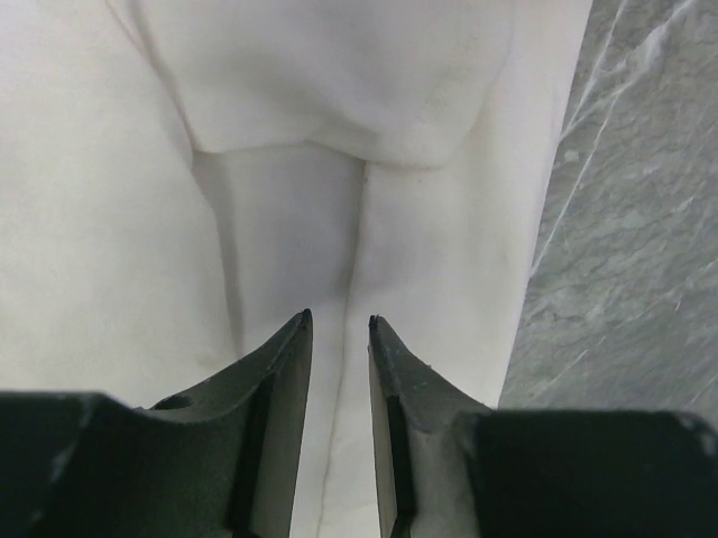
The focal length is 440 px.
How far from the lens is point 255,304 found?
15.9cm

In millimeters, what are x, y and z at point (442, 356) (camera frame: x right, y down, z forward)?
(40, 40, 209)

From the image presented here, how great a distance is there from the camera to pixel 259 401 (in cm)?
7.8

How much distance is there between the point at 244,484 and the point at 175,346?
9.5 centimetres

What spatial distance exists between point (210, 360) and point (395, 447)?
121 millimetres

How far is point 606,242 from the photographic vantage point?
9.13 inches

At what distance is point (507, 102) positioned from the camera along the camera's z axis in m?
0.16

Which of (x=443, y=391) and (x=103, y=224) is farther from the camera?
(x=103, y=224)

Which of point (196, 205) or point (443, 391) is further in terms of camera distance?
point (196, 205)

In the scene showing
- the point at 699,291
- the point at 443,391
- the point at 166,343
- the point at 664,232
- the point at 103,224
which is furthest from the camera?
the point at 699,291

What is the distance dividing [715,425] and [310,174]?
489mm

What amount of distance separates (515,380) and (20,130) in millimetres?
246

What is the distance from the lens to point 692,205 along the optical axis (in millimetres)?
251

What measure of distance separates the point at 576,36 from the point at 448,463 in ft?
0.58

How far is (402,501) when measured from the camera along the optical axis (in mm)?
61

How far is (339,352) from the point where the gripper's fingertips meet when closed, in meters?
0.04

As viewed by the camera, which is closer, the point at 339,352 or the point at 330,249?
the point at 330,249

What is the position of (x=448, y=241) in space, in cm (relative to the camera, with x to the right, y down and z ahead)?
(3.8, -1.3, 18.2)

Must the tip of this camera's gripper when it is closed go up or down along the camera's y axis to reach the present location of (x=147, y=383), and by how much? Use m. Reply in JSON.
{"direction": "down", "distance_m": 0.021}

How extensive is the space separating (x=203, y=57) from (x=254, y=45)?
0.01 metres

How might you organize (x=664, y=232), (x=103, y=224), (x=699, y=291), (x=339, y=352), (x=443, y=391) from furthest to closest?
(x=699, y=291)
(x=664, y=232)
(x=339, y=352)
(x=103, y=224)
(x=443, y=391)

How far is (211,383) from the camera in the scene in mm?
86

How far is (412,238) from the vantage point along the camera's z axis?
0.576ft

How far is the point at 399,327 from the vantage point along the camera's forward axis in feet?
0.63

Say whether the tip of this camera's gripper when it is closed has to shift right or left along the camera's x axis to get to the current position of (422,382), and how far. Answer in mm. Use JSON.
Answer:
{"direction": "right", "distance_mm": 19}

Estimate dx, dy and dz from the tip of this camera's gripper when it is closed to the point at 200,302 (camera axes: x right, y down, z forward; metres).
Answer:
(-0.048, -0.007, 0.000)

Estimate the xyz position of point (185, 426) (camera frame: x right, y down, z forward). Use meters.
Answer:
(-0.017, 0.016, 0.044)
